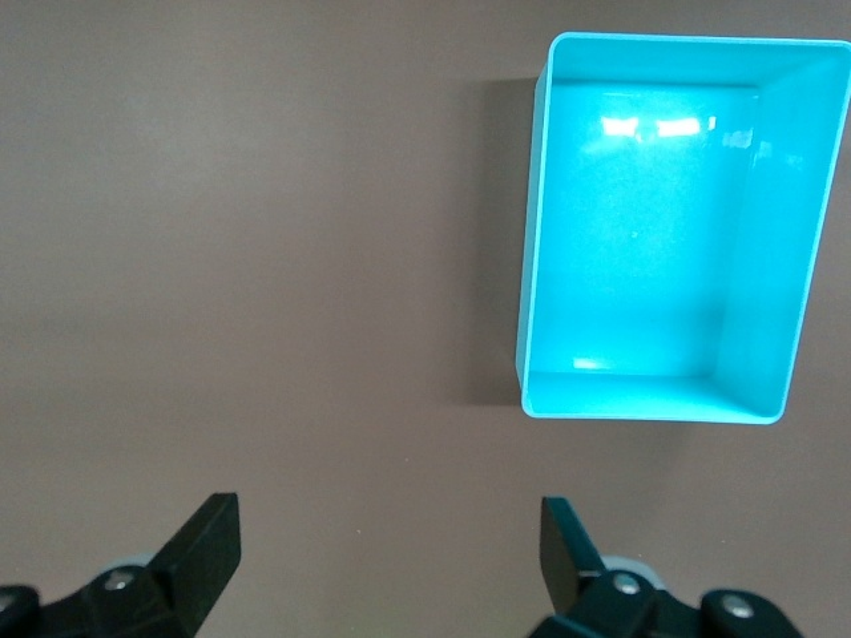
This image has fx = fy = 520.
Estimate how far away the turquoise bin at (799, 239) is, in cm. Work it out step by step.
Real size ≈ 31.8 cm
Edges: (669, 418), (696, 38)
Apparent size = √((696 − 669)² + (418 − 38)²) = 381 px
Distance from the camera = focal length × real size ÷ apparent size = 520 × 31.8 ÷ 381 = 43.4 cm
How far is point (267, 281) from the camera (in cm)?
54.3
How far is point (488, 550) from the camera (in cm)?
61.8
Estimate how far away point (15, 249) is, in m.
0.537
